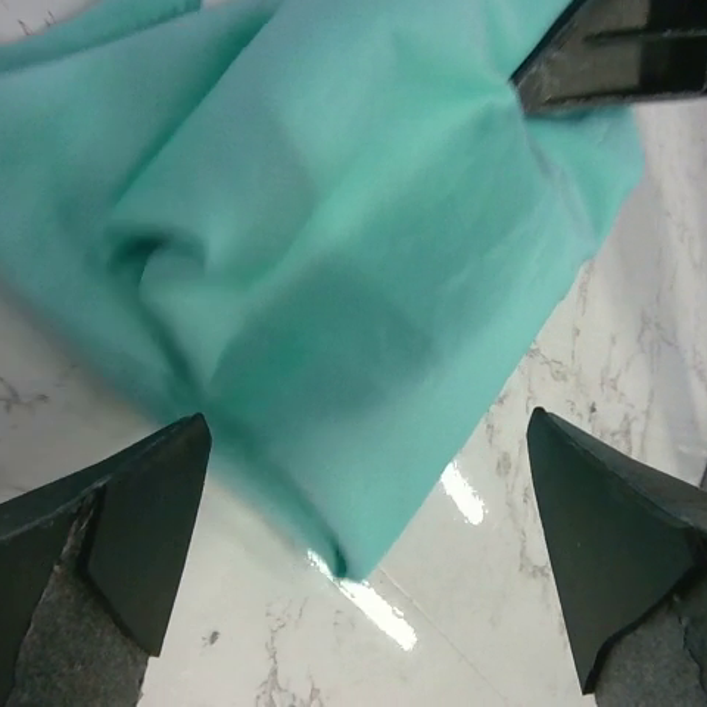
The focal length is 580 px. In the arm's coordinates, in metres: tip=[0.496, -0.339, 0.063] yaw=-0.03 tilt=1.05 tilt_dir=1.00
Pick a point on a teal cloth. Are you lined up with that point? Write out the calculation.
Teal cloth: pixel (292, 214)
Where the gripper would land, going straight down: (330, 422)
Gap right in the picture ≈ -0.012 m
Gap up in the picture ≈ 0.056 m
Picture right, in the arm's axes = (cos(yaw), sin(yaw)) = (cos(-0.03), sin(-0.03)) = (1.000, -0.030)
Picture up, in the arm's axes = (-sin(yaw), cos(yaw)) = (0.030, 1.000)
Move = gap right × picture right + gap up × picture up = -0.012 × (1.000, -0.030) + 0.056 × (0.030, 1.000) = (-0.010, 0.056) m
Target = tip + move = (0.496, -0.339) + (-0.010, 0.056) = (0.486, -0.283) m
Distance to move = √((-0.010)² + 0.056²) = 0.057 m
Lined up (within 0.02 m)? 0.057 ≥ 0.02, so no
